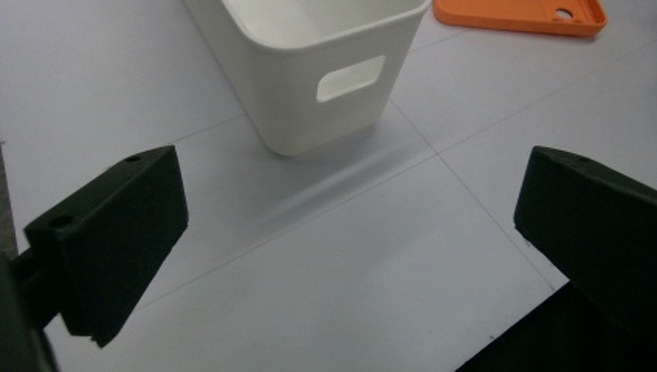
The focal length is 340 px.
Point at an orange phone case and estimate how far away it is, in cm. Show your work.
Pixel: (561, 17)
Opposite edges: (439, 18), (606, 18)
Size in pixels = 606 - 439 = 167 px
True size: about 15.7 cm
Depth = focal length * true size / size in pixels = 340 * 15.7 / 167 = 32.0 cm
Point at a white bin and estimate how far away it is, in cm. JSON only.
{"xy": [310, 53], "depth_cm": 14.2}
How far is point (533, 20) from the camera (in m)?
0.30
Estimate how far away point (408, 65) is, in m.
0.27
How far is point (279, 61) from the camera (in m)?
0.14
